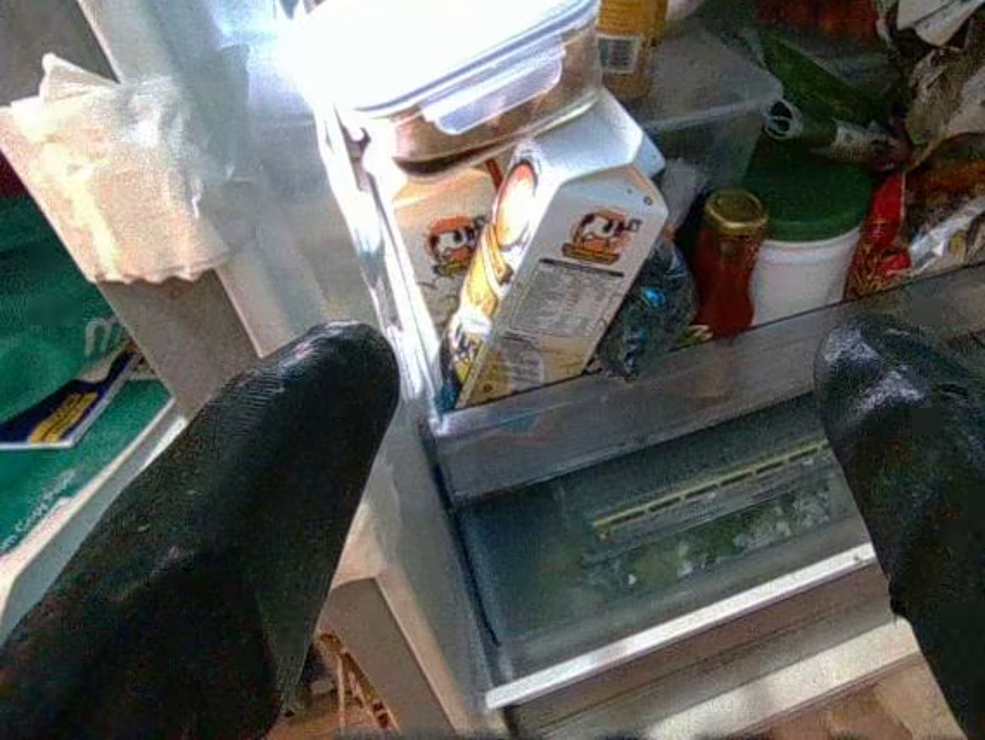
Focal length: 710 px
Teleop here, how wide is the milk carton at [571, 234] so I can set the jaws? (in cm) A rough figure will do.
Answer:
9 cm
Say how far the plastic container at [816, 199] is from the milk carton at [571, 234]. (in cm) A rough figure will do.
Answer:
17 cm
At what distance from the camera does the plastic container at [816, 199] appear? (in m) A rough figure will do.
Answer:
0.43 m
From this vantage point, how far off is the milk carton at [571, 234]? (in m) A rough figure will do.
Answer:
0.36 m
